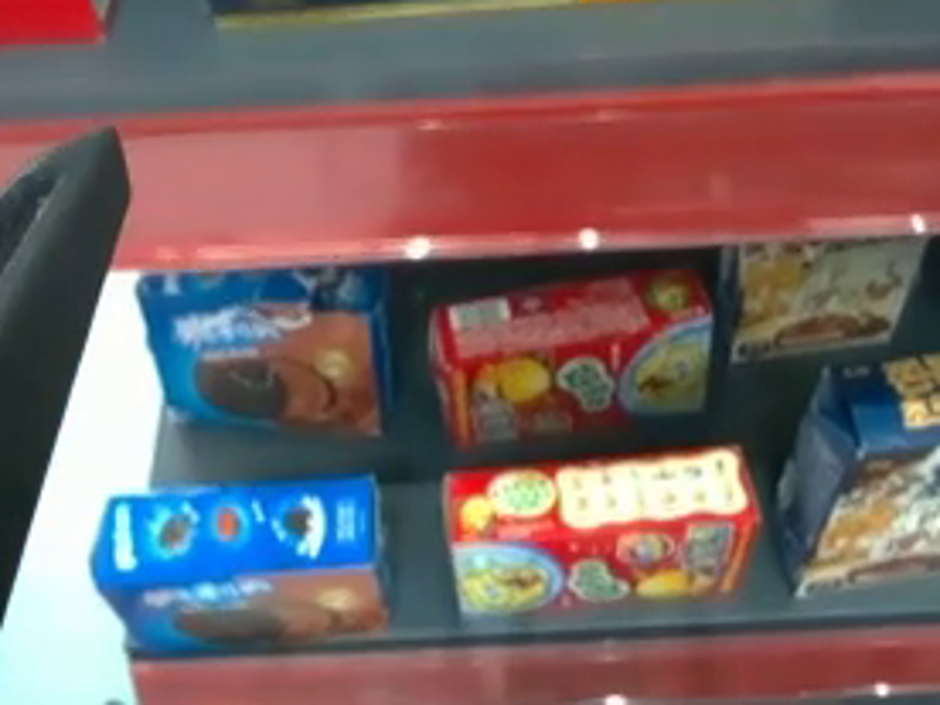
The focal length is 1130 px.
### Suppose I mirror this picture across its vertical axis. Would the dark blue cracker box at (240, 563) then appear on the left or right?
right

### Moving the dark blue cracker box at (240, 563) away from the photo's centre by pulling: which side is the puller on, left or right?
left

